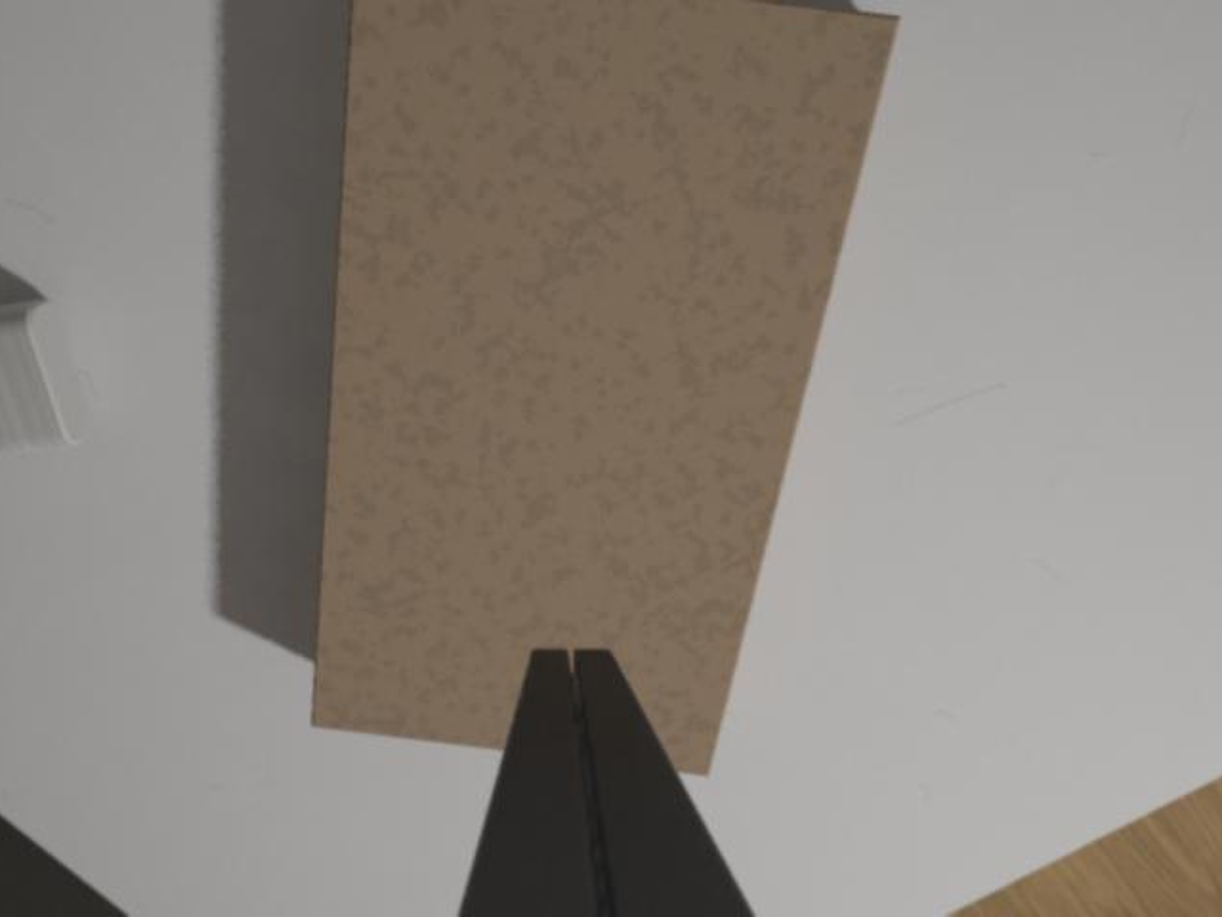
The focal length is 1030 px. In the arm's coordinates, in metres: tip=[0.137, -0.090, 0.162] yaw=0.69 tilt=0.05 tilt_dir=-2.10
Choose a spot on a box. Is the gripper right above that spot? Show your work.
Box: pixel (573, 342)
Where the gripper would land: (559, 374)
Gap right in the image ≈ 0.003 m
Gap up in the image ≈ 0.008 m
Image right, in the arm's axes = (cos(yaw), sin(yaw)) = (cos(0.69), sin(0.69)) = (0.771, 0.637)
Image up, in the arm's axes = (-sin(yaw), cos(yaw)) = (-0.637, 0.771)
Move = gap right · image right + gap up · image up = 0.003 · (0.771, 0.637) + 0.008 · (-0.637, 0.771) = (-0.003, 0.008) m
Goal = tip + move = (0.137, -0.090) + (-0.003, 0.008) = (0.134, -0.082) m
Length of the move = √((-0.003)² + 0.008²) = 0.009 m
Lined up (within 0.02 m)? 0.009 < 0.02, so yes
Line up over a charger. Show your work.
Charger: pixel (8, 379)
Where the gripper would land: (559, 374)
Gap right in the image ≈ -0.135 m
Gap up in the image ≈ -0.008 m
Image right, in the arm's axes = (cos(yaw), sin(yaw)) = (cos(0.69), sin(0.69)) = (0.771, 0.637)
Image up, in the arm's axes = (-sin(yaw), cos(yaw)) = (-0.637, 0.771)
Move = gap right · image right + gap up · image up = -0.135 · (0.771, 0.637) + (-0.008) · (-0.637, 0.771) = (-0.099, -0.092) m
Goal = tip + move = (0.137, -0.090) + (-0.099, -0.092) = (0.038, -0.182) m
Length of the move = √((-0.099)² + (-0.092)²) = 0.135 m
Already lined up (within 0.02 m)? 0.135 ≥ 0.02, so no
